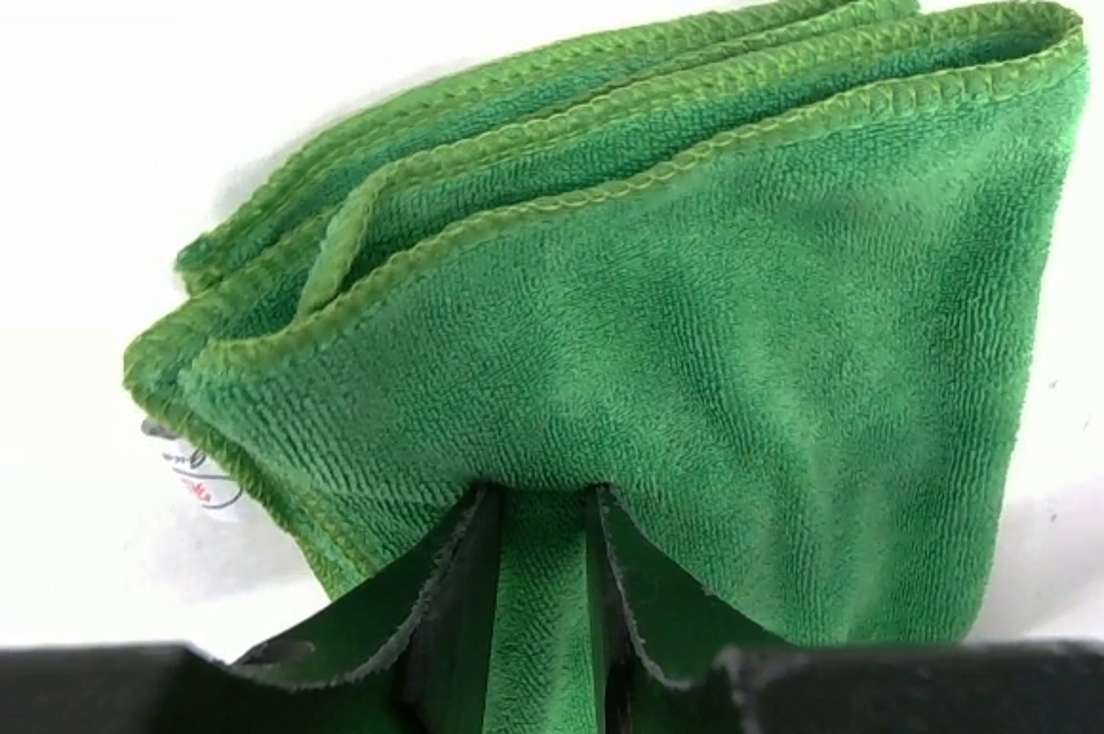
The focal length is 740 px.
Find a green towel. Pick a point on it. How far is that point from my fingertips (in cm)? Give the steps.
Where the fingertips would meet: pixel (544, 488), depth ≈ 14.8 cm
Green towel: pixel (710, 263), depth ≈ 13.4 cm
Ahead = object depth − fingertip depth = 13.4 − 14.8 = -1.4 cm
Right of the fingertips ≈ 3.1 cm
Down from the fingertips ≈ -4.3 cm
Total distance = √(ahead² + right² + down²) = √((-1.4)² + 3.1² + (-4.3)²) = 5.5 cm
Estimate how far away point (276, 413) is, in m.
0.116
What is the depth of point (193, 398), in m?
0.113
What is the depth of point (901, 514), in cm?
17.7
